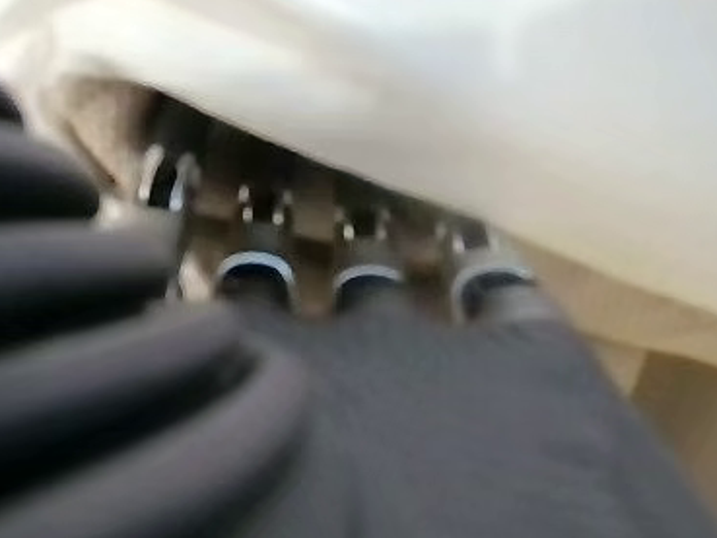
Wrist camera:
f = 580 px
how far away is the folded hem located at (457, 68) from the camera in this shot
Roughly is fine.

about 0.11 m

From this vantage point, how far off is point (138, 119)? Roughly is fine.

about 0.11 m

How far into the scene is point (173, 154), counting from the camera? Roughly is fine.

about 0.11 m

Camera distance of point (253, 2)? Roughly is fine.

about 0.11 m

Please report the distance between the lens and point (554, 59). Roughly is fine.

about 0.12 m

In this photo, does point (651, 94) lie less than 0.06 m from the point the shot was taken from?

no

